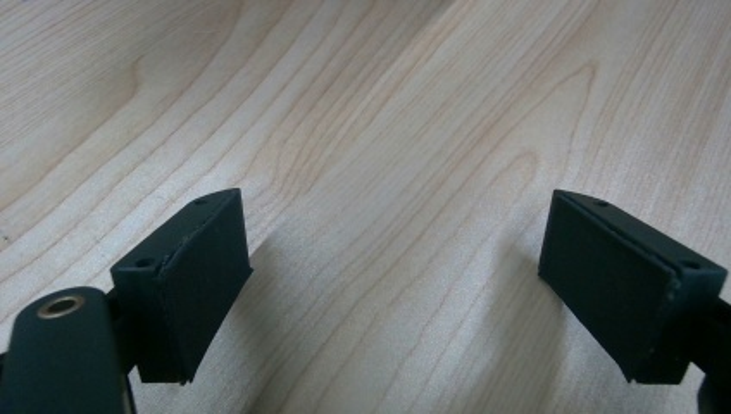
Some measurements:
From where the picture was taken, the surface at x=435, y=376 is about 8.9 centimeters away.
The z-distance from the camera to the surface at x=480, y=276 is 9.9 centimeters.
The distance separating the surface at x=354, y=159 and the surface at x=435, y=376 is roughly 6.5 centimeters.
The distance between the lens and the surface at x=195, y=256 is 7.0 centimeters.
